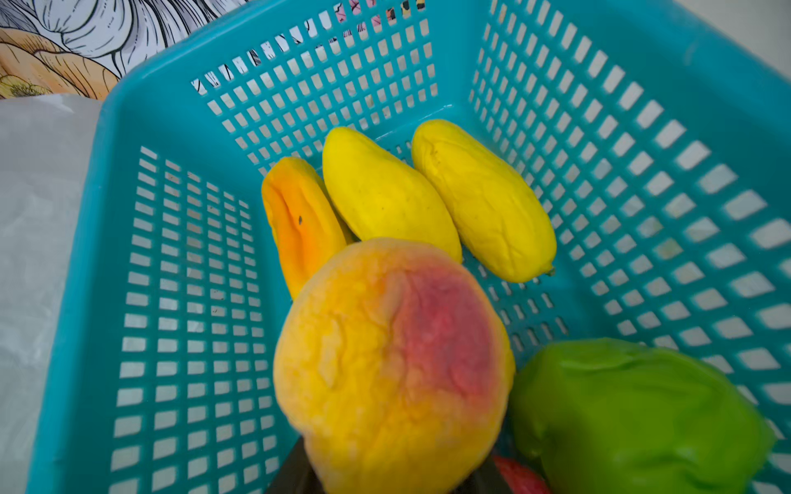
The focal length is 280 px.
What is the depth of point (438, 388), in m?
0.061
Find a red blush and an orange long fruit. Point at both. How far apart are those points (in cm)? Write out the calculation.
Red blush: at (449, 334), depth ≈ 6.7 cm
Orange long fruit: at (299, 226), depth ≈ 17.2 cm
Difference across the image ≈ 7.8 cm
Depth difference = 17.2 − 6.7 = 10.5 cm
Straight-line distance = √(difference across the image² + depth difference²) = √(7.8² + 10.5²) = 13.1 cm
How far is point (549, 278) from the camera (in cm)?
17.0
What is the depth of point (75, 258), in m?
0.124
